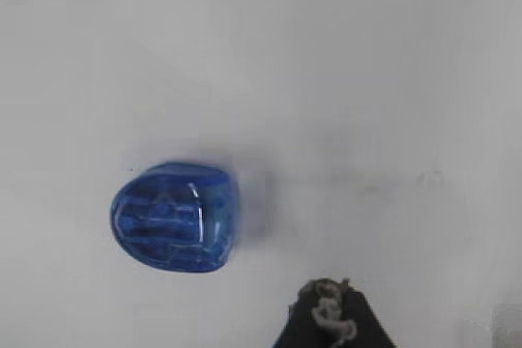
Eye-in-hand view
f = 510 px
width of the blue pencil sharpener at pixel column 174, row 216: 0.043 meters
